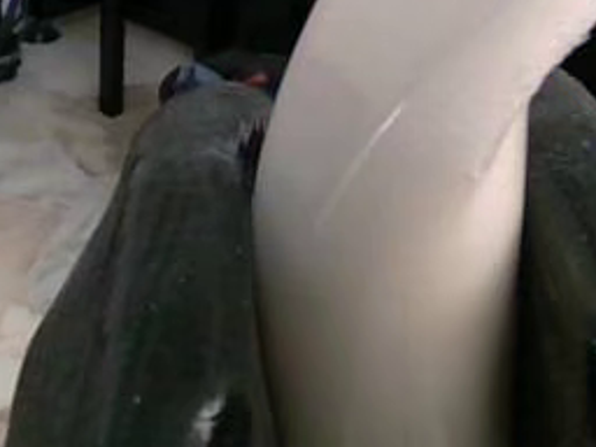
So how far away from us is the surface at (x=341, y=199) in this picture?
61 millimeters.
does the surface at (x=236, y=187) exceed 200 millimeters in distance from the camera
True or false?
False.
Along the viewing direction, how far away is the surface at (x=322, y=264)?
64 millimeters.
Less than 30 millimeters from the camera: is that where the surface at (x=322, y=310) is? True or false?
False.
